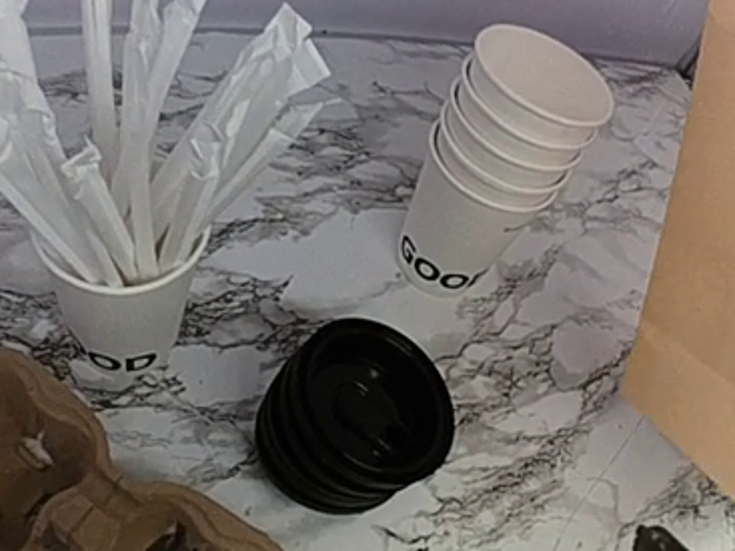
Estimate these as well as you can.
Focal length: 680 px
- Pixel (37, 317) and pixel (551, 267): which is further from the camera?
[A] pixel (37, 317)
[B] pixel (551, 267)
- B
- Could you estimate how far pixel (659, 195) is from the camera?
[A] 62.4cm
[B] 35.6cm
- A
- Is pixel (421, 187) less than 90cm out from the lens?
[A] Yes
[B] No
- A
- Please tell me whether pixel (635, 439) or pixel (259, 519) is farther from the camera.
[A] pixel (259, 519)
[B] pixel (635, 439)
- B
- Tell me the distance from the viewpoint to pixel (579, 425).
[A] 44.0cm
[B] 21.9cm
- A
- How far off is pixel (659, 195) from pixel (259, 519)?
[A] 49.1cm
[B] 106.4cm
[C] 22.7cm
[D] 230.6cm
- A
